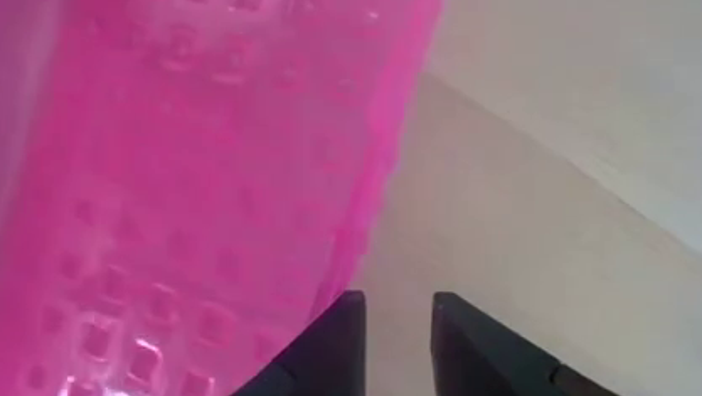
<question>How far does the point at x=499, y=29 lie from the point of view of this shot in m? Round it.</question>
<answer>0.15</answer>
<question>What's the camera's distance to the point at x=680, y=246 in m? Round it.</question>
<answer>0.15</answer>
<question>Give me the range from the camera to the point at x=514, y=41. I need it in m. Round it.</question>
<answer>0.15</answer>
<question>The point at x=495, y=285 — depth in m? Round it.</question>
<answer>0.15</answer>
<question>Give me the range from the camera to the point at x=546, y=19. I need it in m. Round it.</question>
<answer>0.15</answer>
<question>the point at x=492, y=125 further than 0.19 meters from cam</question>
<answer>No</answer>
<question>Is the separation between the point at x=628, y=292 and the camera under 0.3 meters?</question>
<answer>Yes</answer>
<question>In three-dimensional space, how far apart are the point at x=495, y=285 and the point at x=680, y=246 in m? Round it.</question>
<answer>0.05</answer>
